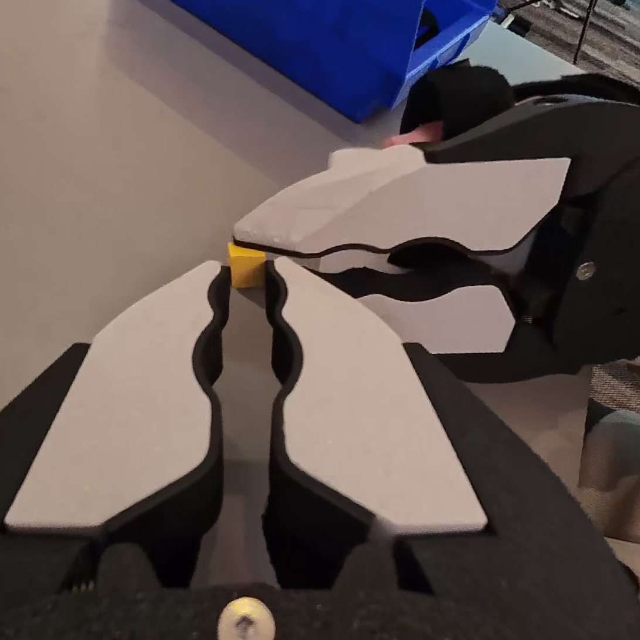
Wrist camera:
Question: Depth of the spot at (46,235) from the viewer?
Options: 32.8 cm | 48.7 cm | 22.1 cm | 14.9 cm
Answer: 22.1 cm

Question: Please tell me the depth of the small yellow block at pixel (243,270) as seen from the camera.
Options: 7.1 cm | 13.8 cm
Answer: 13.8 cm

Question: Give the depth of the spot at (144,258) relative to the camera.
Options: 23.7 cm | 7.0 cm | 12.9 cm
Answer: 23.7 cm

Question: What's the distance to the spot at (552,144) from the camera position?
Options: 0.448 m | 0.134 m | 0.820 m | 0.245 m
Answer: 0.134 m

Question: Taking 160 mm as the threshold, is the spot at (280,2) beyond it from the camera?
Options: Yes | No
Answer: Yes

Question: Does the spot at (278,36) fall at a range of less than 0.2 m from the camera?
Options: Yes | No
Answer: No

